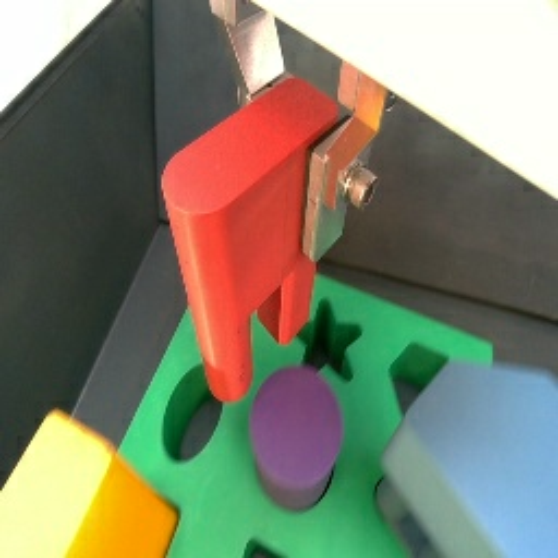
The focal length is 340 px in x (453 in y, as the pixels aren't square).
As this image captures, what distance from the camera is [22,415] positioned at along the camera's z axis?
252mm

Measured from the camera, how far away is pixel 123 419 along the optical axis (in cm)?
28.6

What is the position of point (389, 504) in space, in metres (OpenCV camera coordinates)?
(0.066, 0.095, 0.193)

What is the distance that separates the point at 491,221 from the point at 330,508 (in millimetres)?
246

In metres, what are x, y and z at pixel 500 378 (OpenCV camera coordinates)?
(0.092, 0.030, 0.137)

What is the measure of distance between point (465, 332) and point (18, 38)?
521 millimetres

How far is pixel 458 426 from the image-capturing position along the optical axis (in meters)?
0.129

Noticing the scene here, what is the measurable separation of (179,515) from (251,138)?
0.600 ft

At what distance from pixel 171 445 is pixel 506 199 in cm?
32.8

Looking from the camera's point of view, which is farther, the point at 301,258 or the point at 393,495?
the point at 393,495

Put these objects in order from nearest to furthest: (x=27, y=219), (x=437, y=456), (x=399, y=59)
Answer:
1. (x=399, y=59)
2. (x=437, y=456)
3. (x=27, y=219)

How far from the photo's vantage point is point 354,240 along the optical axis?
0.343 m

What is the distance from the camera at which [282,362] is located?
0.253m

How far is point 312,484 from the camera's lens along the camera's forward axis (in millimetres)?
169

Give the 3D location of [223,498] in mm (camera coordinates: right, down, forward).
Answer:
(-31, 102, 212)

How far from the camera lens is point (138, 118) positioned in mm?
351

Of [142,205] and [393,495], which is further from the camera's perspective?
[142,205]

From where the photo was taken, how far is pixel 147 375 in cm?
30.4

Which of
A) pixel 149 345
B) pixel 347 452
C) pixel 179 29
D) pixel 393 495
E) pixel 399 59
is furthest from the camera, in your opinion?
pixel 179 29

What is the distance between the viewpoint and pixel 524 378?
13.7 centimetres

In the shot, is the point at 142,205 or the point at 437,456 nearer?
the point at 437,456

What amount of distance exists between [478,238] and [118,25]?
14.57 inches

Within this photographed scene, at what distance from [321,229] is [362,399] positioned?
0.447 feet
